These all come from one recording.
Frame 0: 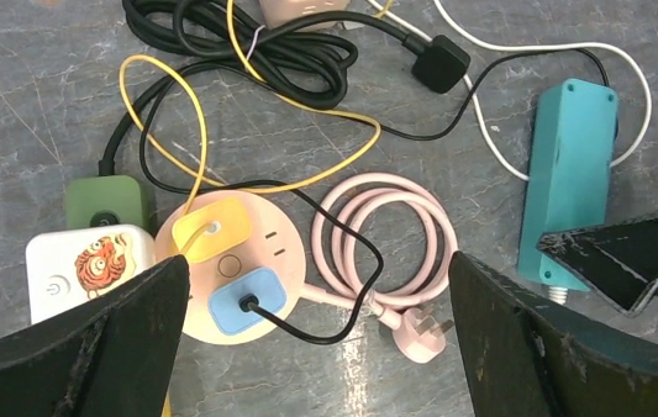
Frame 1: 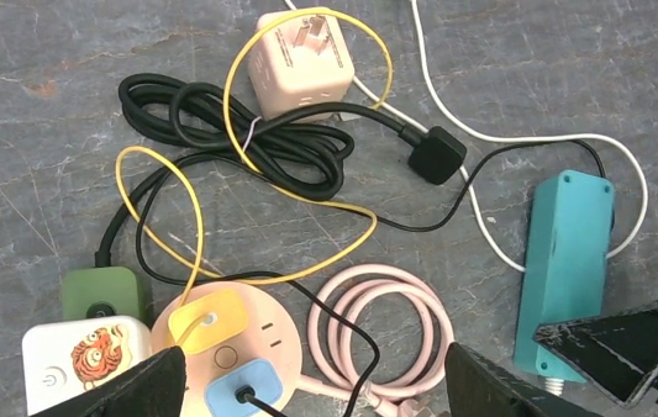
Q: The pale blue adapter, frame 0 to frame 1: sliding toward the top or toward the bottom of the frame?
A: Toward the bottom.
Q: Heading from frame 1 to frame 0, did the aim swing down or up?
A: Down.
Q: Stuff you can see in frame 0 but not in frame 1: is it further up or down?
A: Down.
